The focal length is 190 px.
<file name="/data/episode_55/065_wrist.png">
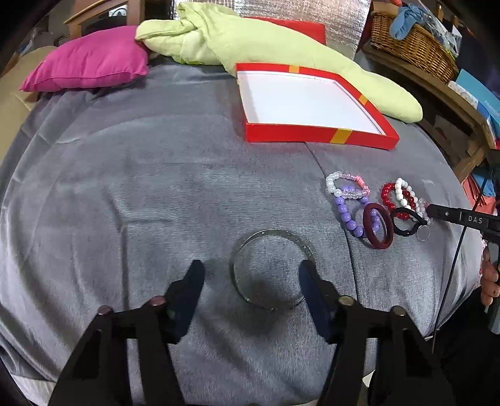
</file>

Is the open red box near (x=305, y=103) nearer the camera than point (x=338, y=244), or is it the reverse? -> point (x=338, y=244)
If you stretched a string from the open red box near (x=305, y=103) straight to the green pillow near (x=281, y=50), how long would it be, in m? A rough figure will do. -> 0.17
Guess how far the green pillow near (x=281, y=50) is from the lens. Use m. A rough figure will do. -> 0.31
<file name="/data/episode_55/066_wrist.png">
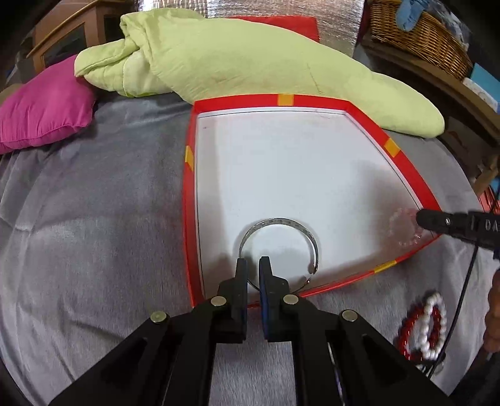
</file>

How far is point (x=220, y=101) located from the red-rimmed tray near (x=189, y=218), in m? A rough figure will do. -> 0.19
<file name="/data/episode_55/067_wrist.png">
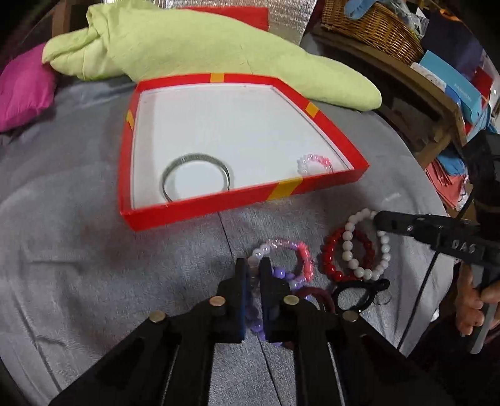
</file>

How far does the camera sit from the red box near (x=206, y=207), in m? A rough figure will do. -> 0.15
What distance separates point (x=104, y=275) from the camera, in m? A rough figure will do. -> 0.11
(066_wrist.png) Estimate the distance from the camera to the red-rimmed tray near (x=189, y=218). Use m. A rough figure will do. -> 0.14
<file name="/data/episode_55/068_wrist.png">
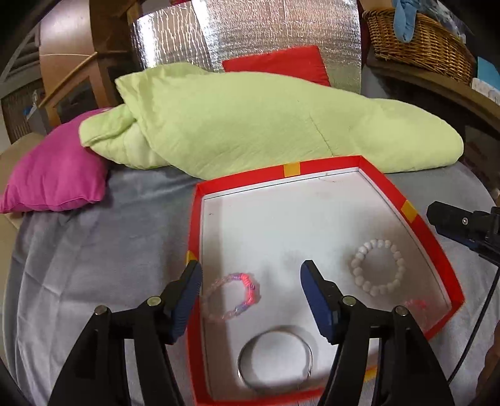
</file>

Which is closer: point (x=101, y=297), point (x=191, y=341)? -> point (x=191, y=341)
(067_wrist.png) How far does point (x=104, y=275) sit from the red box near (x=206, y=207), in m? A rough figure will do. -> 0.10
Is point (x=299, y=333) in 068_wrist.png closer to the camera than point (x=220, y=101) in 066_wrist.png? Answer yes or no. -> yes
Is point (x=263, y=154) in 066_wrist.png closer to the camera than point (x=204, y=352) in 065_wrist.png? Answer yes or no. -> no
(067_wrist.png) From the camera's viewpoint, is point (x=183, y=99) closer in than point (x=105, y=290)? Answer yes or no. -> no
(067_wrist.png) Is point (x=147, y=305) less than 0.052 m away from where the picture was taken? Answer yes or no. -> no
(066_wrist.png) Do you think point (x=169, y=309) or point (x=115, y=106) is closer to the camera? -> point (x=169, y=309)
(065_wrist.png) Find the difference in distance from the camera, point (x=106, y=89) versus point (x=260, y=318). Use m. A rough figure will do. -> 0.20
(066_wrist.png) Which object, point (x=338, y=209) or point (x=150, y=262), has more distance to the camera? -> point (x=338, y=209)
